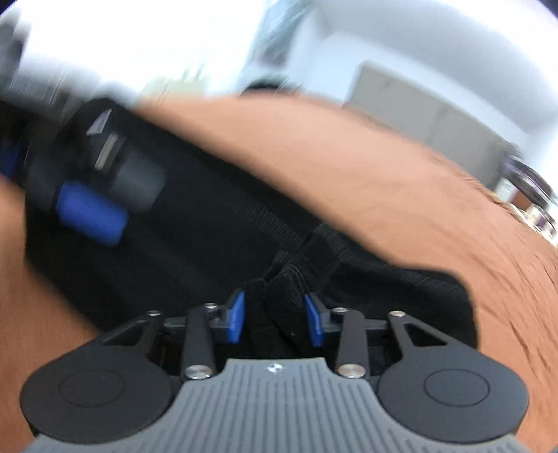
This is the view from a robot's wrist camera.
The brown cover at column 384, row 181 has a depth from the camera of 25.1 in.
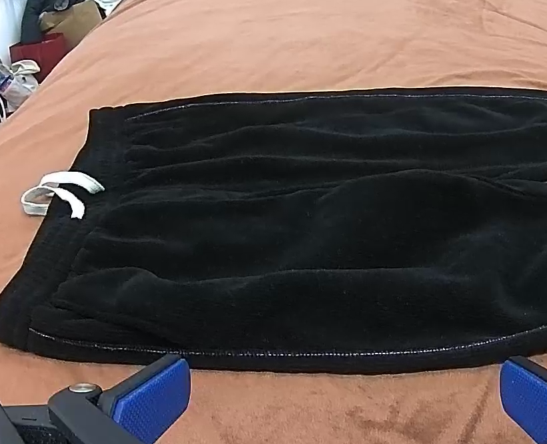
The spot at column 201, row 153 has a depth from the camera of 23.3 in.
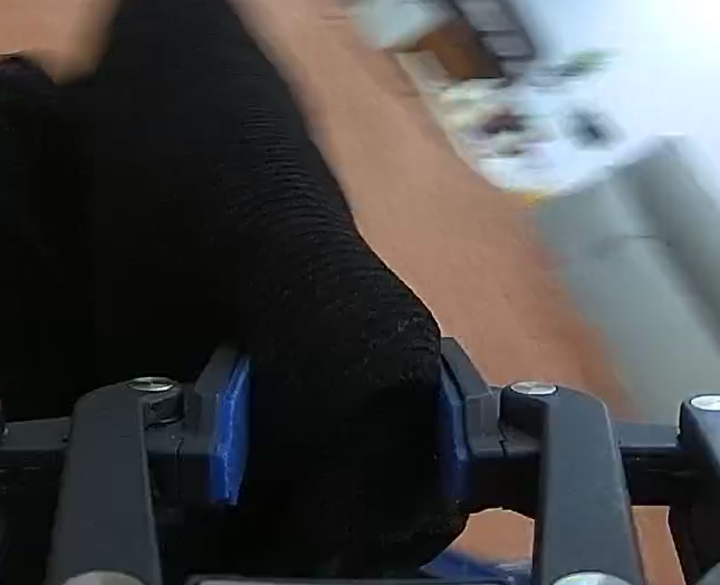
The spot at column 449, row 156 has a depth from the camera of 66.9 in.
